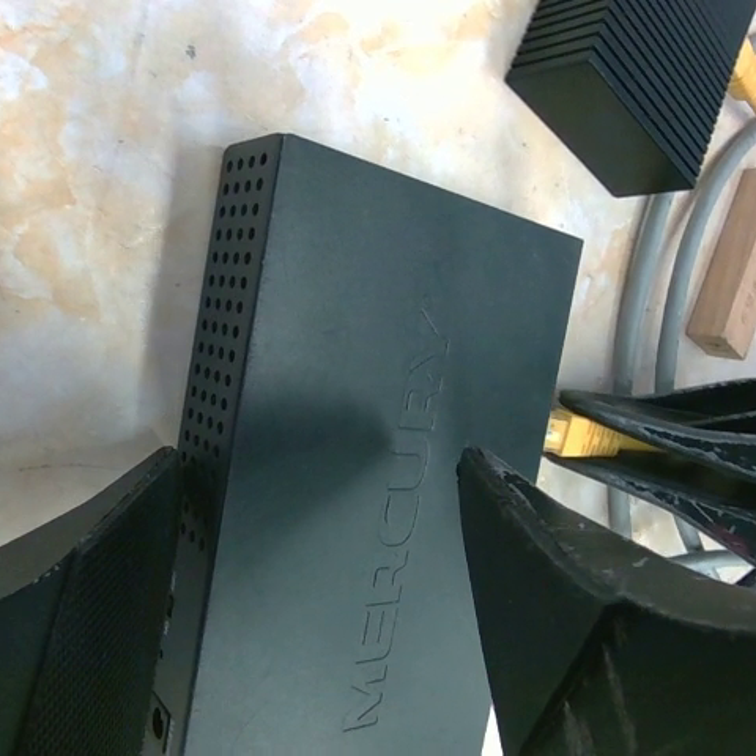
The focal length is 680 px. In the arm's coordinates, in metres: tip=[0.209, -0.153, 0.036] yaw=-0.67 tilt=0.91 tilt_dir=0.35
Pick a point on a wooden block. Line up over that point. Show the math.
Wooden block: at (755, 235)
Going straight down, the gripper lands at: (323, 466)
Error right in the image ≈ 0.211 m
Error up in the image ≈ 0.060 m
Image right, in the arm's axes = (cos(yaw), sin(yaw)) = (cos(-0.67), sin(-0.67)) = (0.784, -0.621)
Image up, in the arm's axes = (-sin(yaw), cos(yaw)) = (0.621, 0.784)
Move = error right · image right + error up · image up = 0.211 · (0.784, -0.621) + 0.060 · (0.621, 0.784) = (0.203, -0.084) m
Goal = tip + move = (0.209, -0.153) + (0.203, -0.084) = (0.412, -0.237) m
Length of the move = √(0.203² + (-0.084)²) = 0.220 m
Lined up already (within 0.02 m)? 0.220 ≥ 0.02, so no
